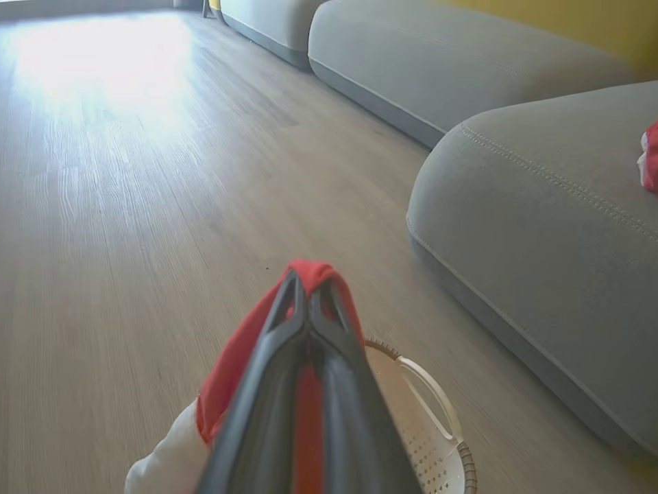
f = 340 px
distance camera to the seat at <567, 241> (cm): 43.5
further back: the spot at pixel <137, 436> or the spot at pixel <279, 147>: spot at pixel <279, 147>
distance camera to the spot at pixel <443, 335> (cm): 65.3
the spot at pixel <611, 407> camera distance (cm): 44.4
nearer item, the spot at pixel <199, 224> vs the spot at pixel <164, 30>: spot at pixel <199, 224>
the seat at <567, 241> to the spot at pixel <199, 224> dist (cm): 73.8
